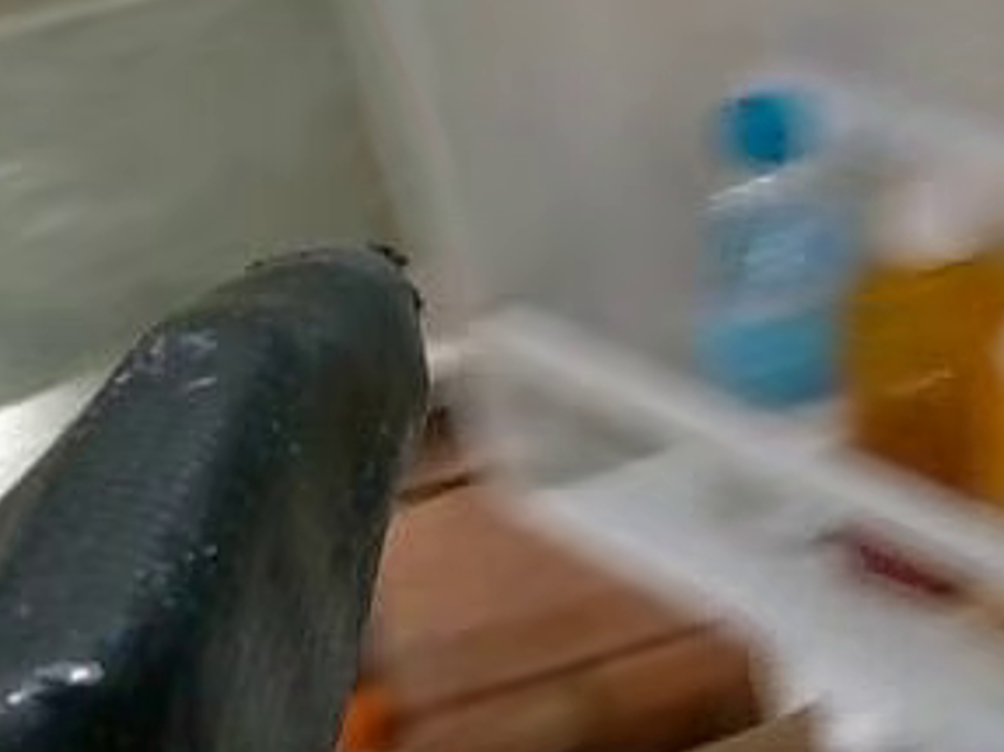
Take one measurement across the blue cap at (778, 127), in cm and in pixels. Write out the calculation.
Actual size ≈ 3.1 cm
Endpoints: (718, 127), (813, 127)
Apparent size = 813 − 718 = 95 px
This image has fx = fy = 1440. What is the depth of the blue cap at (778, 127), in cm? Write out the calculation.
Depth = focal length × actual size / apparent size = 1440 × 3.1 / 95 = 47.0 cm
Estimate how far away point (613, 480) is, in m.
0.57
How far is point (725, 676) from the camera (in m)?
0.82
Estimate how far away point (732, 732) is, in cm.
84.1
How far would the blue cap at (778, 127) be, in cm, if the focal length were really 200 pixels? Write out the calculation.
Depth = focal length × actual size / apparent size = 200 × 3.1 / 95 = 6.5 cm
